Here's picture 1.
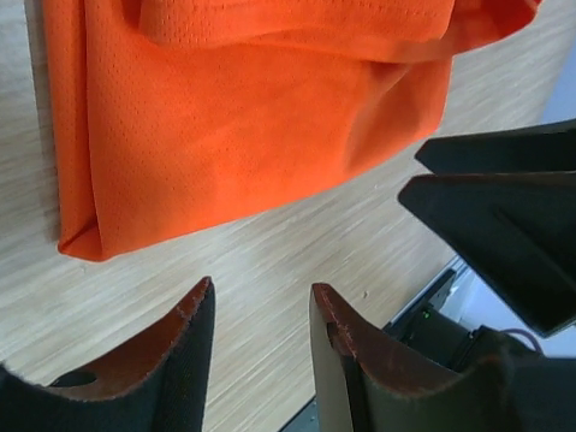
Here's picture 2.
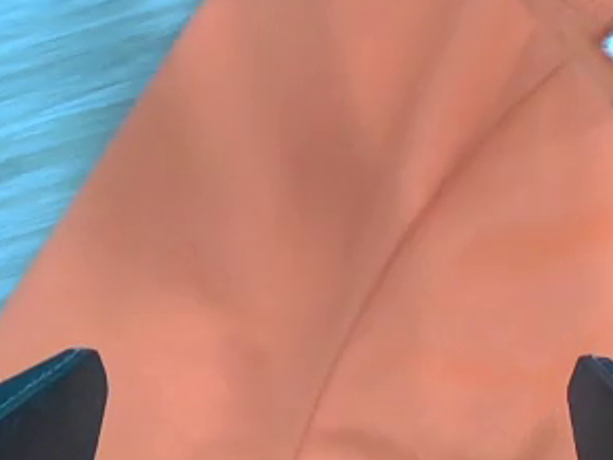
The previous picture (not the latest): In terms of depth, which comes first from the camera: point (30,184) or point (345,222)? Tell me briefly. Point (30,184) is in front.
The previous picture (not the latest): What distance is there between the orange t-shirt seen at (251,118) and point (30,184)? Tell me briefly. roughly 7.6 cm
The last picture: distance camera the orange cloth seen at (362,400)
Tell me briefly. 24.8 cm.
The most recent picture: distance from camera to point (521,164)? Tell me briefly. The depth is 24.0 cm.
